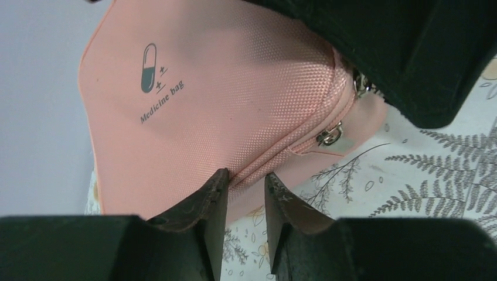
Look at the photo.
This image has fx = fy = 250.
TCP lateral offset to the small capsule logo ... left 77 millimeters
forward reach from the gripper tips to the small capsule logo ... 104 millimeters
